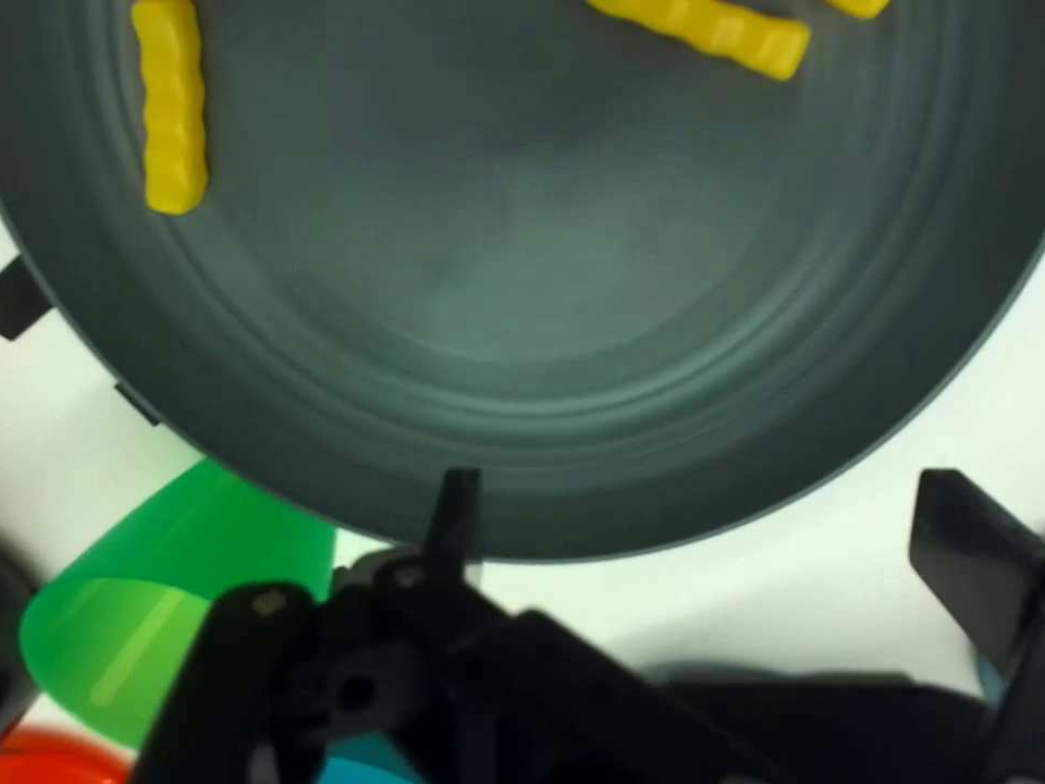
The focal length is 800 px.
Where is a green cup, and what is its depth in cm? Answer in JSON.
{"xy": [263, 523], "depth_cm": 24.1}
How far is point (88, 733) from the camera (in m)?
0.380
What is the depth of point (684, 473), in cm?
23.7
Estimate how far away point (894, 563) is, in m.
0.277
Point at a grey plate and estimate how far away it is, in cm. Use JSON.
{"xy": [514, 273], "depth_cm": 23.0}
